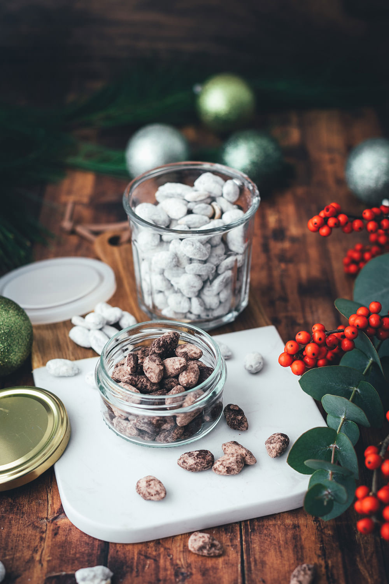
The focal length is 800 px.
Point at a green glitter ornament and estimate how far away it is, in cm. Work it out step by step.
Pixel: (254, 157)
Edge pixels: (228, 138), (281, 176)
Span in the image = √((281 − 228)² + (176 − 138)²) = 65 px
Actual span ≈ 6.1 cm
Depth = focal length × actual span ÷ span in the image = 800 × 6.1 ÷ 65 = 75.1 cm
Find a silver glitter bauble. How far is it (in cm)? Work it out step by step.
Pixel: (155, 148)
Edge pixels: (125, 159), (185, 138)
Span in the image = √((185 − 125)² + (159 − 138)²) = 64 px
Actual span ≈ 5.9 cm
Depth = focal length × actual span ÷ span in the image = 800 × 5.9 ÷ 64 = 73.8 cm
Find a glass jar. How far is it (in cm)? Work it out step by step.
Pixel: (208, 245)
Edge pixels: (184, 163), (201, 328)
Span in the image = √((201 − 184)² + (328 − 163)²) = 166 px
Actual span ≈ 11.9 cm
Depth = focal length × actual span ÷ span in the image = 800 × 11.9 ÷ 166 = 57.3 cm
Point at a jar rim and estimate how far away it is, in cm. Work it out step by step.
Pixel: (193, 166)
Edge pixels: (123, 196), (259, 196)
Span in the image = 259 − 123 = 136 px
Actual span ≈ 10.1 cm
Depth = focal length × actual span ÷ span in the image = 800 × 10.1 ÷ 136 = 59.4 cm
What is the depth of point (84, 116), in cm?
87.4
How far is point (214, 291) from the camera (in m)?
0.576
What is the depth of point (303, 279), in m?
0.664
